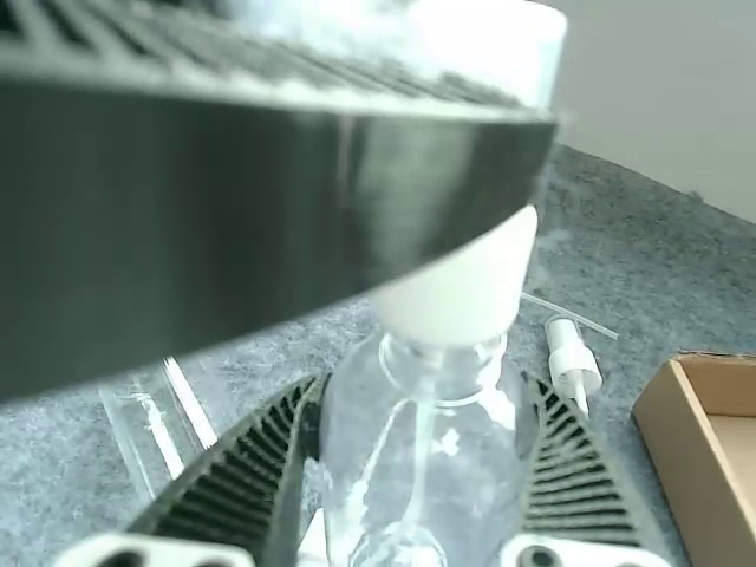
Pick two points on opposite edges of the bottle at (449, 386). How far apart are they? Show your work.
Actual size ≈ 3.9 cm
Opposite edges: (327, 386), (525, 386)
Apparent size = 525 − 327 = 198 px
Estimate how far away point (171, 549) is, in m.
0.07
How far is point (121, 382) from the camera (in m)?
0.24
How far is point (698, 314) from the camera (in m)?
0.33
